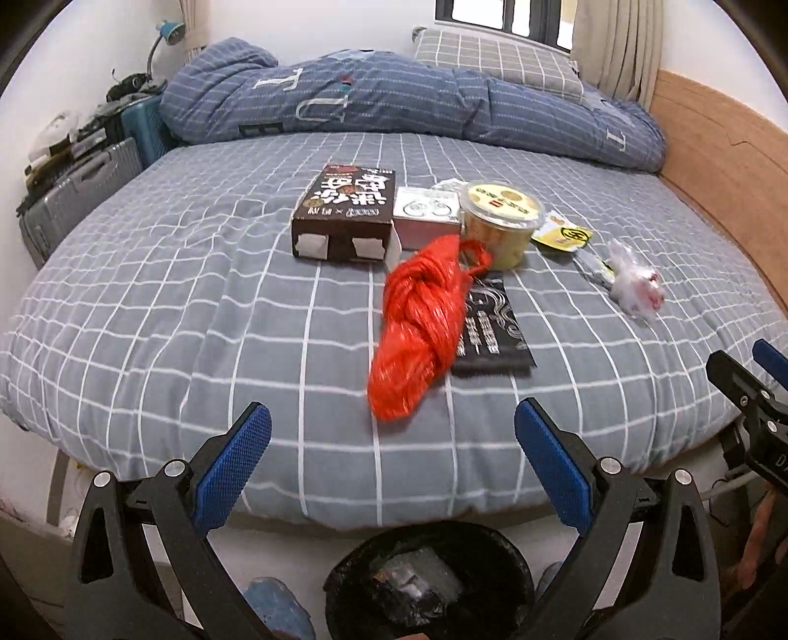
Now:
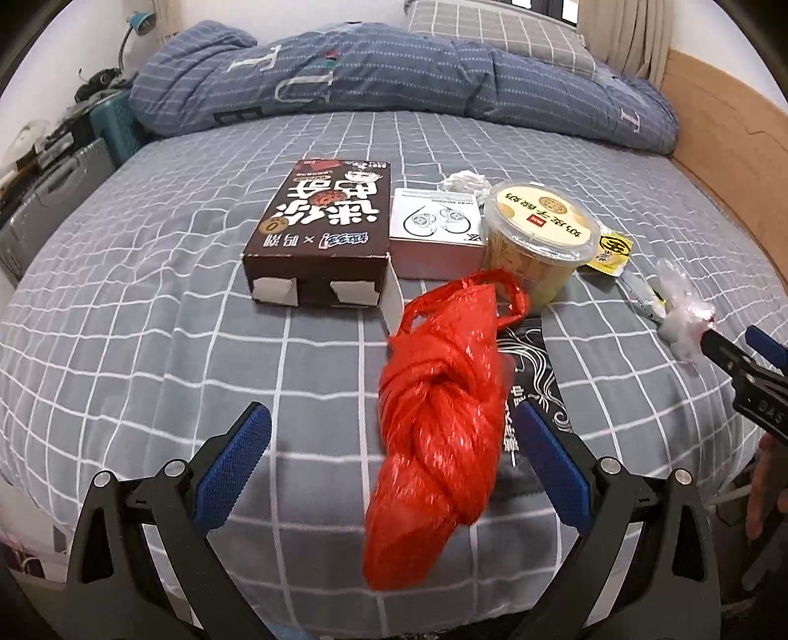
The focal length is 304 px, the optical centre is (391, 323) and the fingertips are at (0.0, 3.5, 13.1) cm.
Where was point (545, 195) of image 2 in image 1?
[507, 190]
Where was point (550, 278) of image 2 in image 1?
[507, 243]
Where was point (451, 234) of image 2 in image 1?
[437, 216]
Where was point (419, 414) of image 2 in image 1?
[409, 295]
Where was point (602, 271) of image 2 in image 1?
[557, 248]
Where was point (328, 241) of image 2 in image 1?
[352, 213]
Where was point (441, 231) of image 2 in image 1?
[430, 214]
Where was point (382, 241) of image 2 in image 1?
[388, 216]
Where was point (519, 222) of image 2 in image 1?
[482, 204]
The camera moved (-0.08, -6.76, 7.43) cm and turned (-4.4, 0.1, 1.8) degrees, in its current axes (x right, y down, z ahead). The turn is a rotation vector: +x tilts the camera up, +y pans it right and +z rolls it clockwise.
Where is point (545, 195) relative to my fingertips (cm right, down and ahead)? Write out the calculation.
In image 1: (507, 190)
Lens distortion: too large to triangulate
Estimated depth ≈ 19.6 cm
Right of the camera ≈ 11.9 cm
Down from the camera ≈ -9.8 cm
From the fingertips = (right, down, depth) - fingertips = (11.9, -9.8, 19.6) - (0.0, 3.5, 13.1) = (11.9, -13.3, 6.5) cm
If I closed now, would that point be between the fingertips? no
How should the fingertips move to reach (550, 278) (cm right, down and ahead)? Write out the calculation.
In image 1: (507, 243)
Lens distortion: too large to triangulate
Estimated depth ≈ 18.4 cm
Right of the camera ≈ 10.8 cm
Down from the camera ≈ -3.0 cm
From the fingertips = (right, down, depth) - fingertips = (10.8, -3.0, 18.4) - (0.0, 3.5, 13.1) = (10.8, -6.5, 5.3) cm
If I closed now, would that point be between the fingertips? no
